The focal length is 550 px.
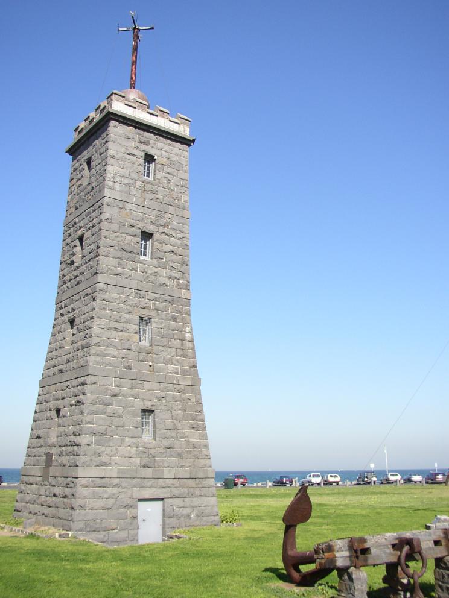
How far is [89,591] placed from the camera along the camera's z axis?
10258 millimetres

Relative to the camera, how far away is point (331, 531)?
17.0 meters

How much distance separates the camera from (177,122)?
71.6ft

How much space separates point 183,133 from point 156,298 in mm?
7089

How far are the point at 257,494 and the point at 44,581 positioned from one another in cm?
2822

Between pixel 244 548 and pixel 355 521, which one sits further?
pixel 355 521

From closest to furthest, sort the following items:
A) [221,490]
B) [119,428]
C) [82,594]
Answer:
[82,594], [119,428], [221,490]

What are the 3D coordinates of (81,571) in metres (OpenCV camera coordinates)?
(-3.07, 5.87, 11.80)

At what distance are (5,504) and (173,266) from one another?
14.8m

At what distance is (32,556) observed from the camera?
42.9ft

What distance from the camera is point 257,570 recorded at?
1166 centimetres

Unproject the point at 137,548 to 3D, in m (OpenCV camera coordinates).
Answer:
(-2.38, 6.82, 15.01)

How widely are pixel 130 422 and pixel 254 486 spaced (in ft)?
138

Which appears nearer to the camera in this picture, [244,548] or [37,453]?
[244,548]

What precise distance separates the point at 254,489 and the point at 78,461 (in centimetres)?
3061

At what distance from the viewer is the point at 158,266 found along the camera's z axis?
19.7m

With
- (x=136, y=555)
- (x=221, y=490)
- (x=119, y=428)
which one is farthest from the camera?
(x=221, y=490)

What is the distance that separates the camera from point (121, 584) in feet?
35.3

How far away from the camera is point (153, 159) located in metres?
21.0

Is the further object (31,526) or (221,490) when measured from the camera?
(221,490)

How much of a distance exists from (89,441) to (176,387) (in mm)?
3590

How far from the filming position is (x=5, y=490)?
37.0 m

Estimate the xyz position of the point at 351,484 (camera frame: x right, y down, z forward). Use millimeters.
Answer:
(13607, 19941, 58812)
